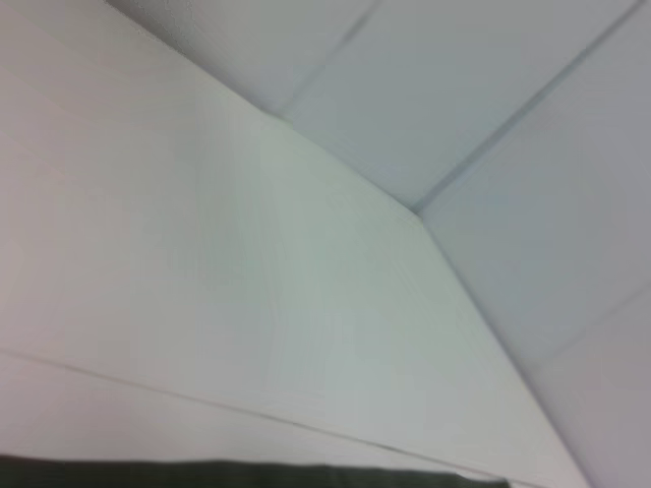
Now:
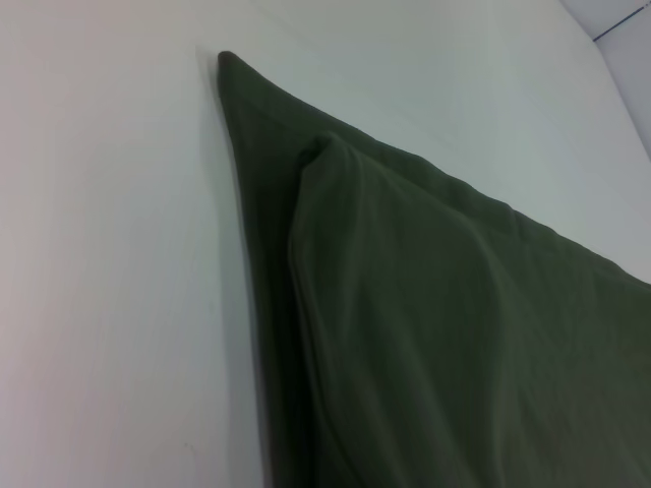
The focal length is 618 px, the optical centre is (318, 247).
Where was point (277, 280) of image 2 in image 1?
out of view
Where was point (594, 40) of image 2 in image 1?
[416, 212]
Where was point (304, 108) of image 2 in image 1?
[70, 464]
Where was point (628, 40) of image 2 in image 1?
[442, 209]
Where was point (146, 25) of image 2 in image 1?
out of view
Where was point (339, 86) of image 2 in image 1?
[121, 406]
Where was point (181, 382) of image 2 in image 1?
out of view
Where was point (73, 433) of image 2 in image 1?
out of view
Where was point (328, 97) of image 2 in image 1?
[106, 426]
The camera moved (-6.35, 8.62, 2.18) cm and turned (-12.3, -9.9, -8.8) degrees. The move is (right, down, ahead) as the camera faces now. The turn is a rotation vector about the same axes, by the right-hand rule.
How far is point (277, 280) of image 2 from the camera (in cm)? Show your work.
Same point in image 1: out of view, so can't triangulate
Depth by eye ≈ 23.1 cm
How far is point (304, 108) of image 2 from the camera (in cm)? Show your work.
Same point in image 1: (70, 464)
Lens distortion: small
With the camera's turn undone = (70, 464) rotated by (12.3, 9.9, 8.8) degrees = (177, 288)
Parallax in y = 288 - 108 = 180 px
Pixels from centre = 288 - 247 = 41 px
Depth = (focal length * move down - pixels from centre * move ahead) / parallax = (618 * 8.62 - 41 * 2.18) / 180 = (5327.16 - 89.38) / 180 = 5237.78 / 180 = 29.1 cm
